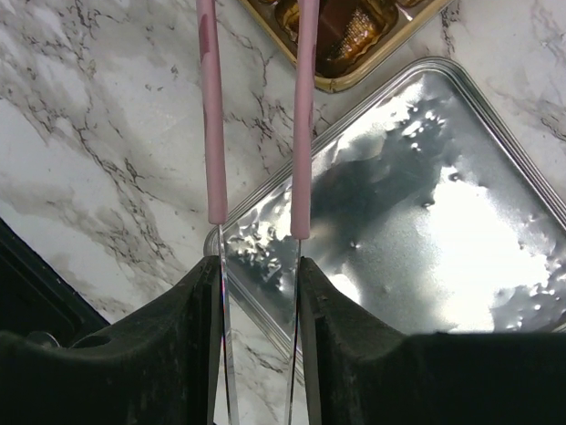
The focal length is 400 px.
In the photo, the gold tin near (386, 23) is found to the right of the gripper.
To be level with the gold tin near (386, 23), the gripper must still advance 10.4 cm.
